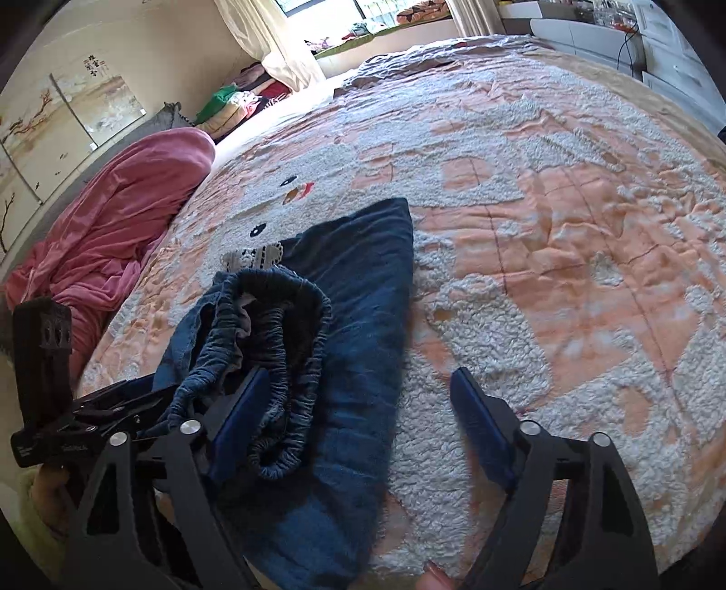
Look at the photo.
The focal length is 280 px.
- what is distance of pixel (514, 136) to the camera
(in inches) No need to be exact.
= 9
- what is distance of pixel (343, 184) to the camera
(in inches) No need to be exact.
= 11
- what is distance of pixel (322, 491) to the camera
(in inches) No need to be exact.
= 4
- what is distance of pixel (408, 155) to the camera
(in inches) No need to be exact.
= 11
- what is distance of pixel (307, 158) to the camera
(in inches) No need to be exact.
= 16
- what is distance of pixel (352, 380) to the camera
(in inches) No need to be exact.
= 5
